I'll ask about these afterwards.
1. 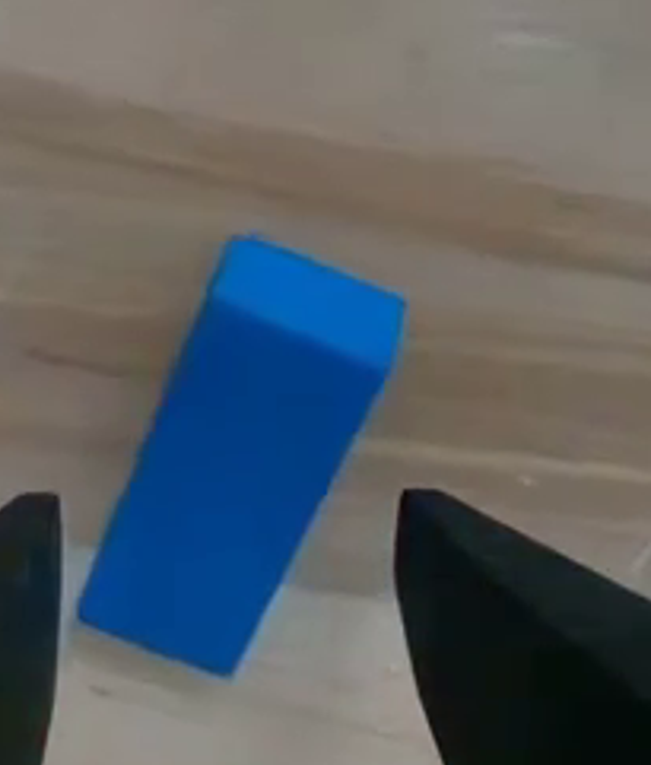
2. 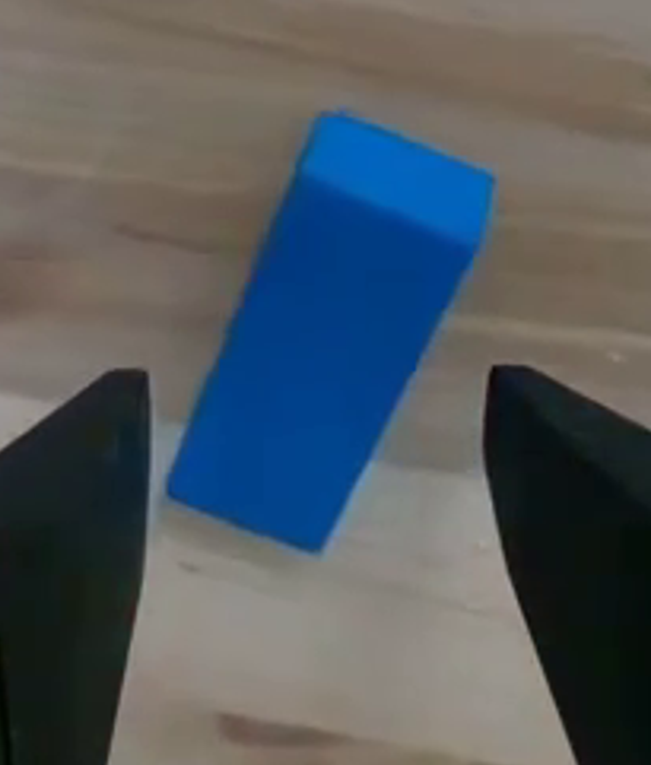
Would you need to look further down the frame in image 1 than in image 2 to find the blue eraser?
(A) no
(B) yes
(B)
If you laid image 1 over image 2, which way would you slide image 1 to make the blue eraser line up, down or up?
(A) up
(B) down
(A)
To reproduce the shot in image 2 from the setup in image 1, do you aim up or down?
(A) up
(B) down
(B)
